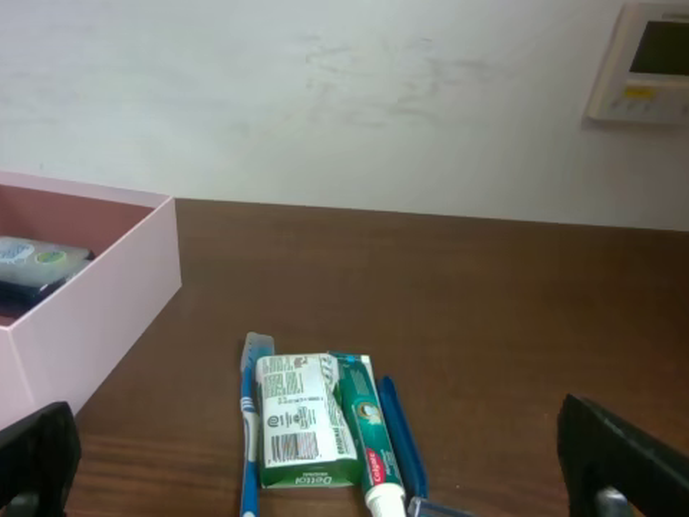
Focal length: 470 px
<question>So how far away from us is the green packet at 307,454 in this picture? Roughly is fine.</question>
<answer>25 cm</answer>
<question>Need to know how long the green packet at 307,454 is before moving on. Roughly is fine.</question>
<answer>8 cm</answer>
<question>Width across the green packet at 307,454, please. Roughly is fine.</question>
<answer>5 cm</answer>
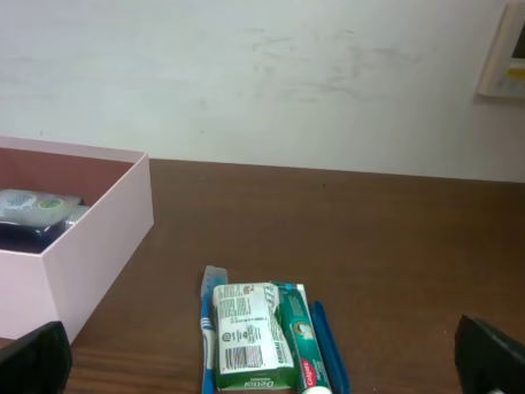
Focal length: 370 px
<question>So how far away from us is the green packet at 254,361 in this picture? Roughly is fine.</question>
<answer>25 cm</answer>
